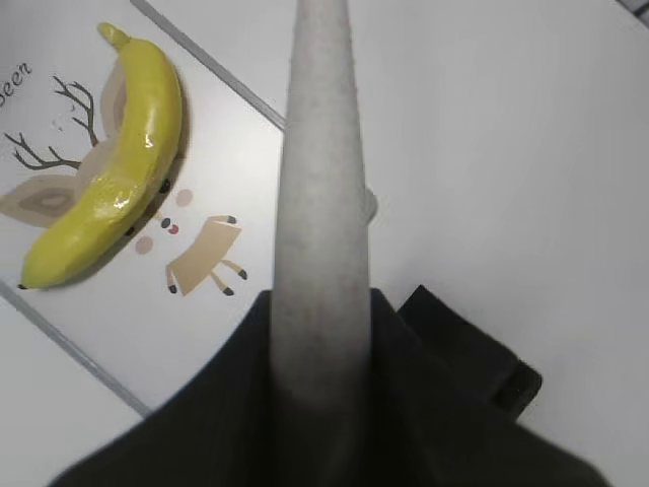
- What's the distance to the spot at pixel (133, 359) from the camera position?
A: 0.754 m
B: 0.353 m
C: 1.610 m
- B
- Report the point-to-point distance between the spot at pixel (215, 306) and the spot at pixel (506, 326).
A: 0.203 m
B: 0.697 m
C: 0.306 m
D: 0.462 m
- A
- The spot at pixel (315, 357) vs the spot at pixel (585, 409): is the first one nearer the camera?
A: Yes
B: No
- A
